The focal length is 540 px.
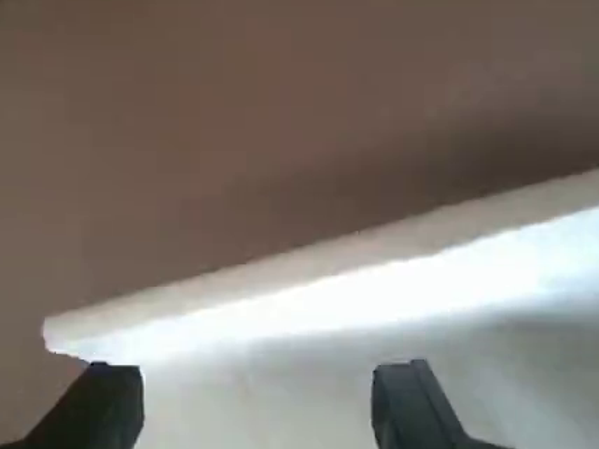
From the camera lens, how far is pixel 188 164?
230 millimetres

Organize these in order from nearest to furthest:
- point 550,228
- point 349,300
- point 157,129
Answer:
point 550,228, point 349,300, point 157,129

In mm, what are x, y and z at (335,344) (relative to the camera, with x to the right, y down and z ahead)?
(14, 46, 210)

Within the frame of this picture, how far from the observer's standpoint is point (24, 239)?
10.85 inches

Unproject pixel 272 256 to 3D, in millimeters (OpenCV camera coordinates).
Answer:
(-11, 13, 218)

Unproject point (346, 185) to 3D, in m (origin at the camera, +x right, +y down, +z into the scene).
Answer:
(0.017, -0.015, 0.202)

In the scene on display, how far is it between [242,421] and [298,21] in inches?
6.50

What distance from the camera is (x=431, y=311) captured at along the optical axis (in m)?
0.192

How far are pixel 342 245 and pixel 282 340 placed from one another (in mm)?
51

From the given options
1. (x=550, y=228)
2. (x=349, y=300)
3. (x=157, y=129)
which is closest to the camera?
(x=550, y=228)

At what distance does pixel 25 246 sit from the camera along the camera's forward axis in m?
0.276

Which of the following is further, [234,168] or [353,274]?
[234,168]

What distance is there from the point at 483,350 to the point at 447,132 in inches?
2.99

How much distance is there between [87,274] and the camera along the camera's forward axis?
26.1 centimetres

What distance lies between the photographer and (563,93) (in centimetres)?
16.9

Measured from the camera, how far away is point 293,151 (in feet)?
0.687

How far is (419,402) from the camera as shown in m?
0.120

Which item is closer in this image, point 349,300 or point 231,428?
point 349,300

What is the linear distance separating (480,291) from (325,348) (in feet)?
0.210

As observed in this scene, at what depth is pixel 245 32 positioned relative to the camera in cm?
21.1

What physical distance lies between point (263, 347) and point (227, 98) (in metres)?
0.103

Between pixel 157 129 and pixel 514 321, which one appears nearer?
pixel 514 321
